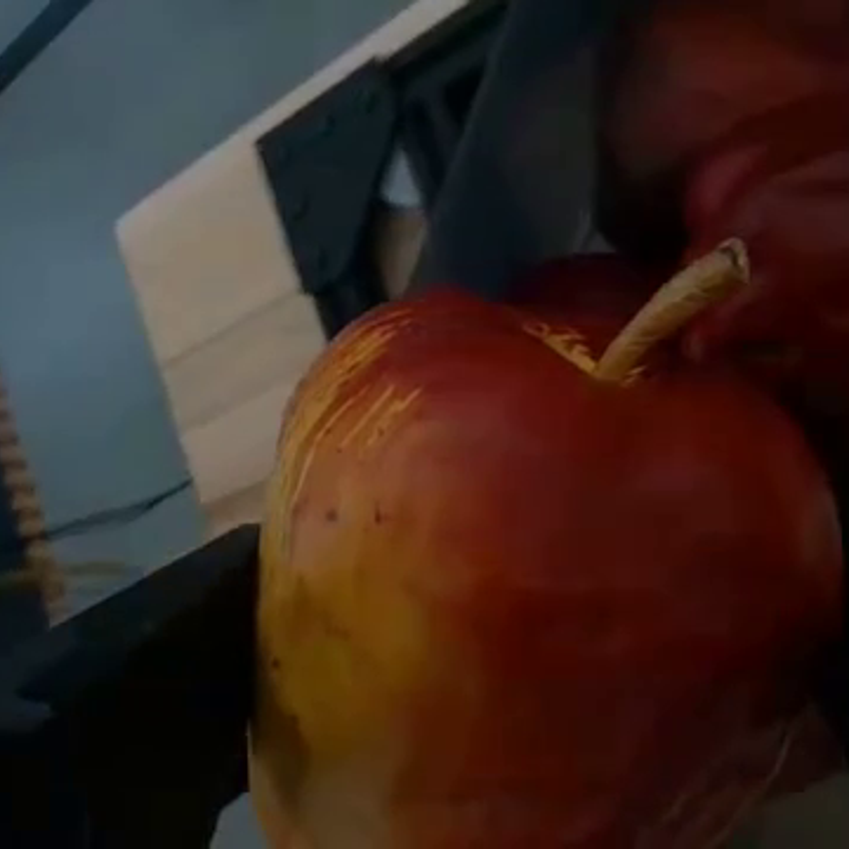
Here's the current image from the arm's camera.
Euclidean distance, fingertips → the stem near 675,307? I need it in inches. Tell me briefly.
Answer:
My estimate: 1.7in.
which direction should the robot hand go, and how much, to face the red apple near 534,543 straight on
I need it in inches. Tell me briefly.
Answer:
0.2in left and 0.8in up to line up with the red apple near 534,543.
